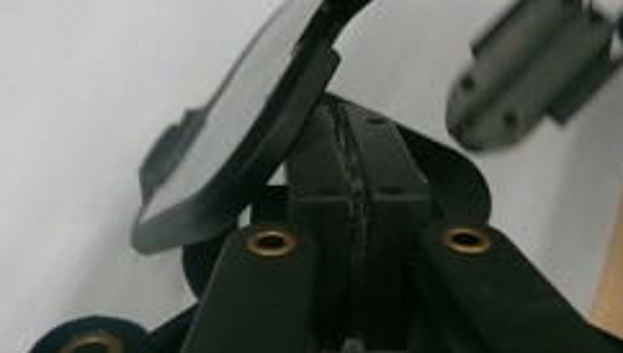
<question>need distance the point at (x=68, y=300) to the point at (x=382, y=135)
In cm, please. Number only.</question>
<answer>16.1</answer>
<question>What's the straight distance from the point at (x=47, y=343) over to the point at (x=16, y=284), in cm? Number only.</question>
<answer>17.8</answer>
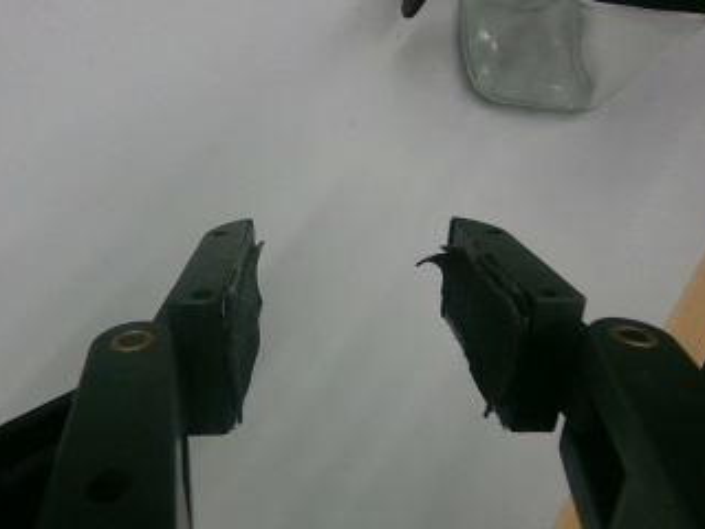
<question>need distance the point at (x=250, y=422) to the point at (x=9, y=338)
In cm, please. Number only.</question>
<answer>9.0</answer>
<question>What's the straight distance from the point at (x=369, y=76) over to the point at (x=573, y=349), in cm? Number only.</question>
<answer>17.5</answer>
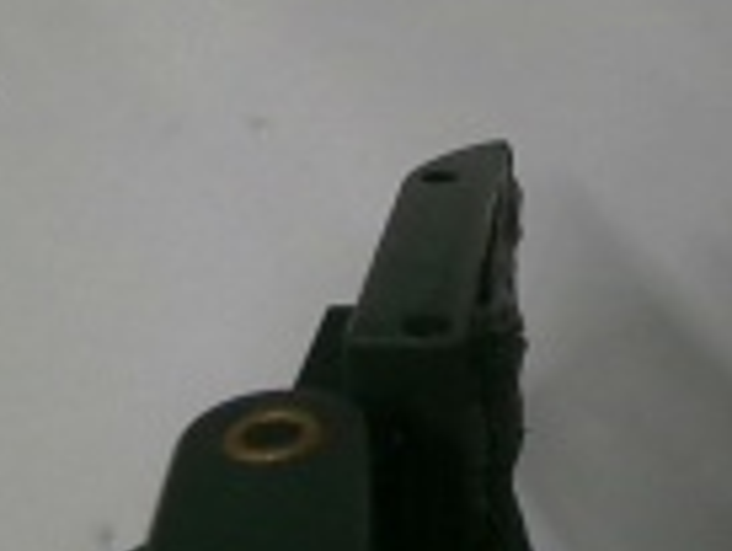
<question>need distance the point at (x=98, y=425) to the point at (x=558, y=521)
In cm, please. Number only.</question>
<answer>4.8</answer>
<question>What's the straight distance from the point at (x=312, y=93) over to the point at (x=627, y=232), in cm? Number only.</question>
<answer>4.0</answer>
